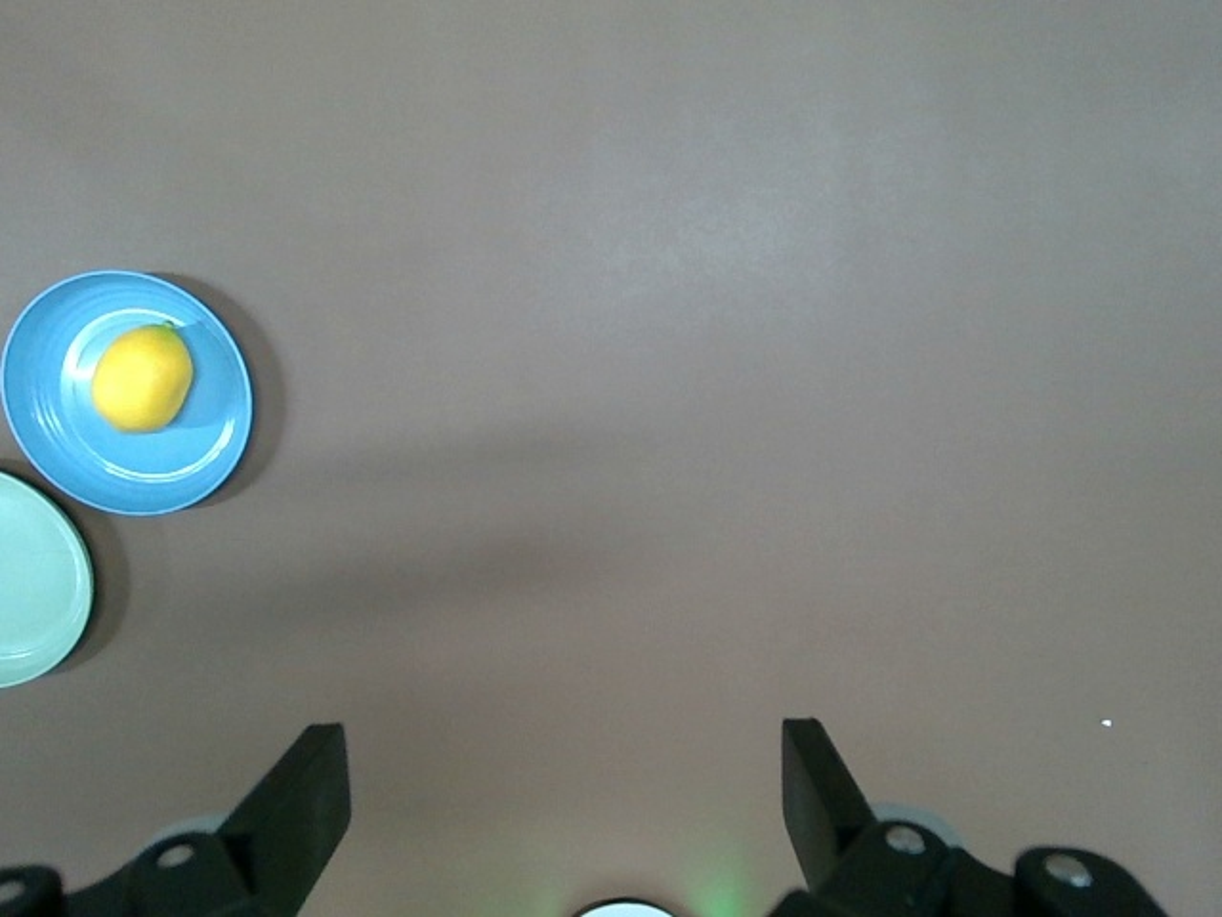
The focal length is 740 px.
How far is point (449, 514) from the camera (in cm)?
63.9
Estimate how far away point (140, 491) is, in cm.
61.4
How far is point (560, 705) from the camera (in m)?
0.675
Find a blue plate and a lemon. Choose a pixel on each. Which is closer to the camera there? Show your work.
Blue plate: pixel (121, 472), depth ≈ 61.5 cm
Lemon: pixel (142, 377), depth ≈ 55.1 cm
Depths: 55.1 < 61.5
Closer to the camera: lemon
